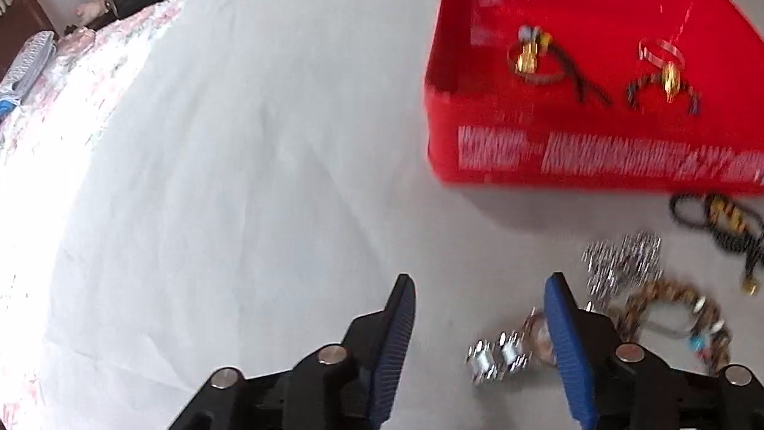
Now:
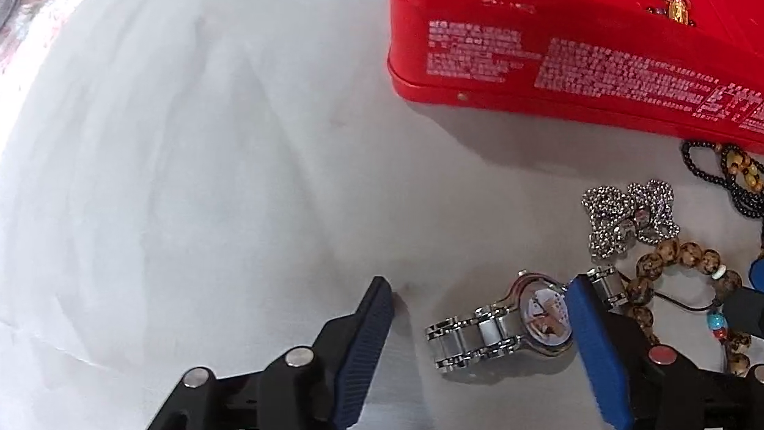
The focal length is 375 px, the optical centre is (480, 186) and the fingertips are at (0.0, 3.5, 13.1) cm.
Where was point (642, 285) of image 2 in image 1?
[628, 317]
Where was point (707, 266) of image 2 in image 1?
[688, 300]
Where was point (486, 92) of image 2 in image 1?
[504, 175]
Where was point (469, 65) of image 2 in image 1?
[489, 158]
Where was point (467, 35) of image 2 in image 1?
[486, 138]
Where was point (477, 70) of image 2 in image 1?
[496, 161]
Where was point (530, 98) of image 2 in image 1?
[539, 177]
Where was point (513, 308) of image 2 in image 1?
[526, 335]
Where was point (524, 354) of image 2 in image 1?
[536, 371]
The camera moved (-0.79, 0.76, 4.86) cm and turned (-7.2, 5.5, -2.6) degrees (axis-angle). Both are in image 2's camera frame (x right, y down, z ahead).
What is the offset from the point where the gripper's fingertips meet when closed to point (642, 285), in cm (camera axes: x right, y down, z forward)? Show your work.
Same point in image 1: (628, 317)
Lens distortion: large, but it has little effect on this depth
Corrected for the turn = (628, 317) rotated by (7.2, -5.5, 2.6) degrees = (579, 268)
Shift in x = 579 - 642 = -63 px
Pixels from centre = 579 - 480 = 99 px
Depth = (focal length * move right - pixels from centre * move ahead) / shift = (375 * (-0.79) - 99 * 4.86) / (-63) = (-296.25 - 481.14) / (-63) = -777.39 / (-63) = 12.3 cm
Right of the camera ≈ 5.8 cm
Down from the camera ≈ 3.6 cm
Offset = (right, down, depth) - fingertips = (5.8, 3.6, 12.3) - (0.0, 3.5, 13.1) = (5.8, 0.1, -0.8) cm
Between the fingers? no
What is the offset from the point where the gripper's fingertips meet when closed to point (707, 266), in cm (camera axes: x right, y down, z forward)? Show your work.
Same point in image 1: (688, 300)
Lens distortion: large, but it has little effect on this depth
Corrected for the turn = (688, 300) rotated by (7.2, -5.5, 2.6) degrees = (634, 254)
Shift in x = 634 - 707 = -73 px
Pixels from centre = 634 - 480 = 154 px
Depth = (focal length * move right - pixels from centre * move ahead) / shift = (375 * (-0.79) - 154 * 4.86) / (-73) = (-296.25 - 748.44) / (-73) = -1044.69 / (-73) = 14.3 cm
Right of the camera ≈ 10.2 cm
Down from the camera ≈ 3.6 cm
Offset = (right, down, depth) - fingertips = (10.2, 3.6, 14.3) - (0.0, 3.5, 13.1) = (10.2, 0.1, 1.2) cm
Between the fingers? no
